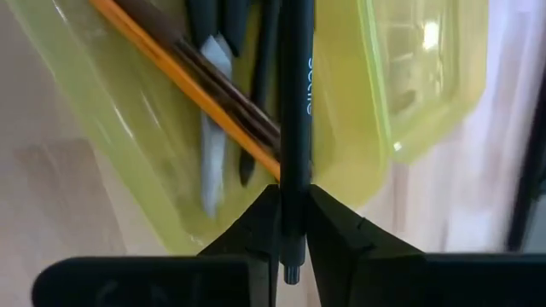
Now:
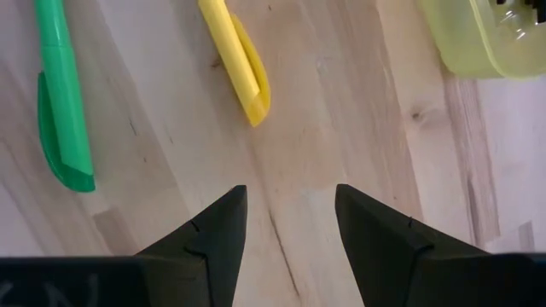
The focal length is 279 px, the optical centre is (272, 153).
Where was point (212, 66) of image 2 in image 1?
out of view
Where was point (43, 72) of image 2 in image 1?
out of view
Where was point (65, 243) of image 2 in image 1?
out of view
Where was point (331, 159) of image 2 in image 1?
out of view
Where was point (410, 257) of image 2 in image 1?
on the gripper
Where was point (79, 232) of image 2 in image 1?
out of view
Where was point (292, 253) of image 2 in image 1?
out of view
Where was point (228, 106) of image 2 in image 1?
out of view
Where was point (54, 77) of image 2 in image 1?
out of view
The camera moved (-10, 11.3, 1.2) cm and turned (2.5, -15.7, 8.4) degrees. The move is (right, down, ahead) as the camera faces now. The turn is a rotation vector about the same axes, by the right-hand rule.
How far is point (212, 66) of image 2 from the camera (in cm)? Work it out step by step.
Match in image 1: out of view, so can't triangulate
Depth ≈ 13.7 cm
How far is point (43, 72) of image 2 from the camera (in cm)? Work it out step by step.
Match in image 1: out of view, so can't triangulate
Depth ≈ 11.9 cm
